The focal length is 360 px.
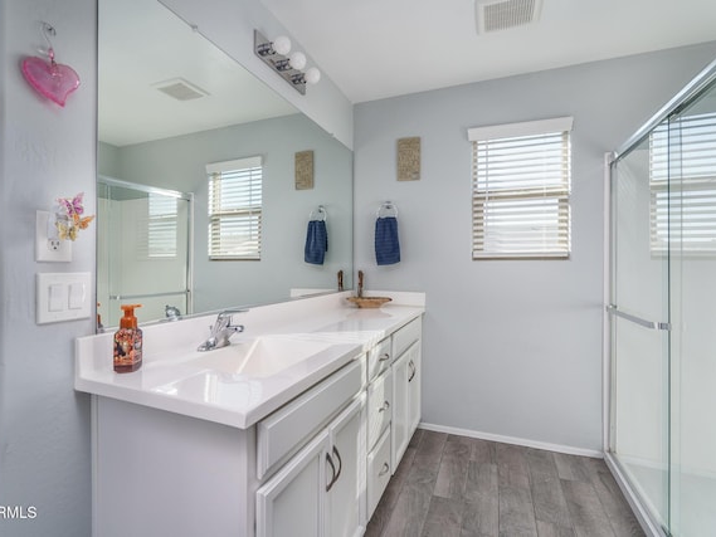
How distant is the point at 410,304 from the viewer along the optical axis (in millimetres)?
2558

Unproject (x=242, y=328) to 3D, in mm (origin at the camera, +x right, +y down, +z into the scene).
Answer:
(-431, 223, 1314)

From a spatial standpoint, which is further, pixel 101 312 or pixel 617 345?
pixel 617 345

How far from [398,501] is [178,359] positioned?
1.29 m

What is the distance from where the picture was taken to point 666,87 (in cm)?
210

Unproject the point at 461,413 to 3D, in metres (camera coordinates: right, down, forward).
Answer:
(0.70, 0.98, 2.45)

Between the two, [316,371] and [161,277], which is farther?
[161,277]

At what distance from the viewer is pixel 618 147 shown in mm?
2137

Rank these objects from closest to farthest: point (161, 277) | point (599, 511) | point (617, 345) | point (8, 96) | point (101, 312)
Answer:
point (8, 96) < point (101, 312) < point (161, 277) < point (599, 511) < point (617, 345)

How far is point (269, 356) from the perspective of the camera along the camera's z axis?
1433mm

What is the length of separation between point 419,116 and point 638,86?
127 centimetres

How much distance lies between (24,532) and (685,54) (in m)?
3.45

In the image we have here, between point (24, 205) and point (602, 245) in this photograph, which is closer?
point (24, 205)

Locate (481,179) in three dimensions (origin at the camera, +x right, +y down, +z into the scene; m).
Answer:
(0.82, -0.60, 2.42)

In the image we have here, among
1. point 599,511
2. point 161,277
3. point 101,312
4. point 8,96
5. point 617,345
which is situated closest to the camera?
point 8,96

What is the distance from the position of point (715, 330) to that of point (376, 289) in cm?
176

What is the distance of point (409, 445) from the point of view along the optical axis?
2299mm

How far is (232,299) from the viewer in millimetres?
1529

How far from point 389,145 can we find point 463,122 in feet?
1.73

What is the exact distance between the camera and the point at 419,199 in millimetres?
2544

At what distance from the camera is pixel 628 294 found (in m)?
1.94

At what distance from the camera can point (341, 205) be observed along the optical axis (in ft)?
8.30

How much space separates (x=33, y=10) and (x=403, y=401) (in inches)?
81.2
